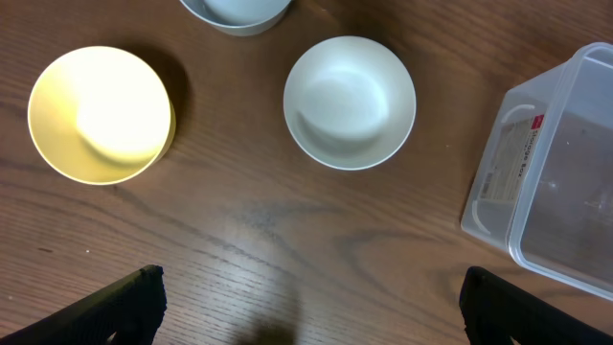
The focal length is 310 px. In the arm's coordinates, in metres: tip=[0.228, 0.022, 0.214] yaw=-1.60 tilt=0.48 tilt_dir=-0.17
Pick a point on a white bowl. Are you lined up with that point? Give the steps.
White bowl: pixel (350, 90)
Spot straight below the gripper: (290, 210)
Error right in the picture ≈ 0.059 m
Error up in the picture ≈ 0.124 m
Picture right, in the arm's axes = (cos(yaw), sin(yaw)) = (cos(-1.60), sin(-1.60)) = (-0.029, -1.000)
Picture up, in the arm's axes = (-sin(yaw), cos(yaw)) = (1.000, -0.029)
Move = error right × picture right + error up × picture up = 0.059 × (-0.029, -1.000) + 0.124 × (1.000, -0.029) = (0.122, -0.063) m
New position = tip + move = (0.228, 0.022) + (0.122, -0.063) = (0.350, -0.041) m
Distance to move = √(0.122² + (-0.063)²) = 0.137 m
Lined up (within 0.02 m)? 0.137 ≥ 0.02, so no
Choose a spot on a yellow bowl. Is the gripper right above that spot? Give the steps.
Yellow bowl: pixel (101, 114)
Spot straight below the gripper: (290, 210)
Error right in the picture ≈ -0.190 m
Error up in the picture ≈ 0.094 m
Picture right, in the arm's axes = (cos(yaw), sin(yaw)) = (cos(-1.60), sin(-1.60)) = (-0.029, -1.000)
Picture up, in the arm's axes = (-sin(yaw), cos(yaw)) = (1.000, -0.029)
Move = error right × picture right + error up × picture up = -0.190 × (-0.029, -1.000) + 0.094 × (1.000, -0.029) = (0.100, 0.187) m
New position = tip + move = (0.228, 0.022) + (0.100, 0.187) = (0.328, 0.209) m
Distance to move = √(0.100² + 0.187²) = 0.212 m
Lined up (within 0.02 m)? 0.212 ≥ 0.02, so no
